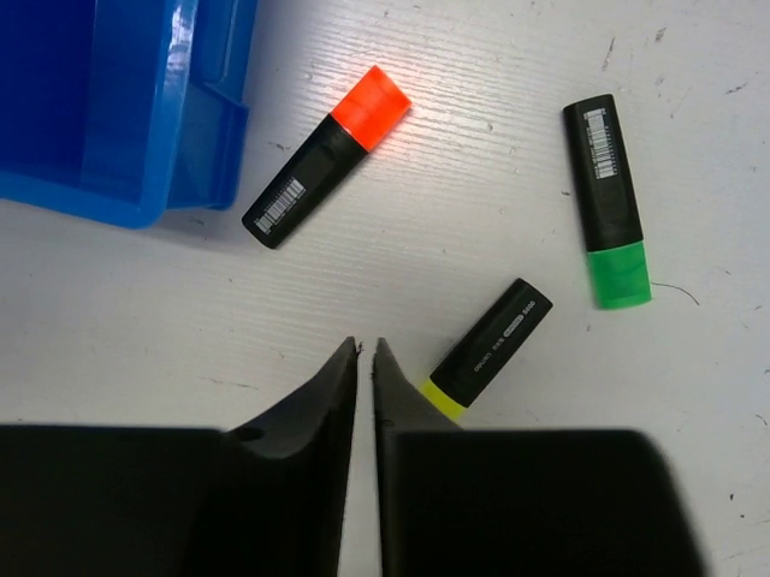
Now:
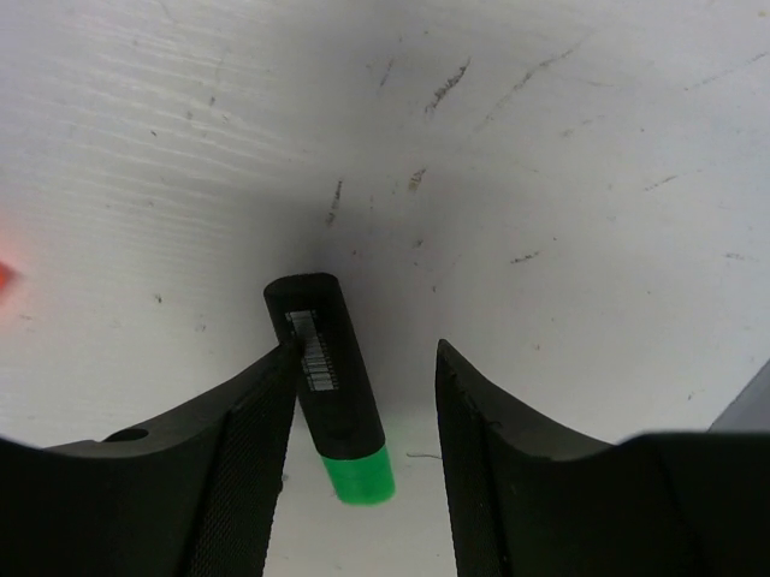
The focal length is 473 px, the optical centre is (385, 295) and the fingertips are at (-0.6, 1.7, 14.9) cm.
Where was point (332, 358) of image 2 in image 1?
[614, 147]
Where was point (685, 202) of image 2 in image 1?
out of view
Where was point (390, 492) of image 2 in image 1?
[645, 295]
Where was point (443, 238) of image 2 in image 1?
[677, 75]
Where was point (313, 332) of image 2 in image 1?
[602, 126]
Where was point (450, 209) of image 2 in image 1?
[682, 54]
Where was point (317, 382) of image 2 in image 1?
[602, 169]
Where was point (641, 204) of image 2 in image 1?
out of view
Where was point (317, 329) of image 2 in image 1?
[604, 123]
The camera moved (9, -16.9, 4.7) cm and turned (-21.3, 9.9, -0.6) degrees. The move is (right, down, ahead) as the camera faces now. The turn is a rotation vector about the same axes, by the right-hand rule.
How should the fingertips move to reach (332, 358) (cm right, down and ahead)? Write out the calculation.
Same point in image 1: (614, 147)
Lens distortion: small
Without the rotation = (614, 147) rotated by (21.3, -9.9, 0.6) degrees = (558, -59)
Parallax in y = -59 − 358 = -417 px
Pixels from centre = -59 − 295 = -354 px
Depth = (focal length × move down − pixels from centre × move ahead) / parallax = (473 × (-16.9) − (-354) × 4.7) / (-417) = (-7993.7 − (-1663.8)) / (-417) = -6329.9 / (-417) = 15.2 cm
Right of the camera = (x − centre x) × depth / focal length = (332 − 385) × 15.2 / 473 = -1.7 cm
Down from the camera = (y − centre y) × depth / focal length = (358 − 295) × 15.2 / 473 = 2.0 cm
Offset = (right, down, depth) − fingertips = (-1.7, 2.0, 15.2) − (-0.6, 1.7, 14.9) = (-1.1, 0.3, 0.3) cm
Is that point where the fingertips would close? yes
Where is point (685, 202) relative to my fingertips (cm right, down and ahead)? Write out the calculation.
Same point in image 1: out of view, so can't triangulate
Depth by eye ≈ 15.0 cm
Right of the camera = (x − centre x) × depth / focal length = (685 − 385) × 15.0 / 473 = 9.5 cm
Down from the camera = (y − centre y) × depth / focal length = (202 − 295) × 15.0 / 473 = -2.9 cm
Offset = (right, down, depth) − fingertips = (9.5, -2.9, 15.0) − (-0.6, 1.7, 14.9) = (10.1, -4.6, 0.1) cm
Is that point where the fingertips would close? no
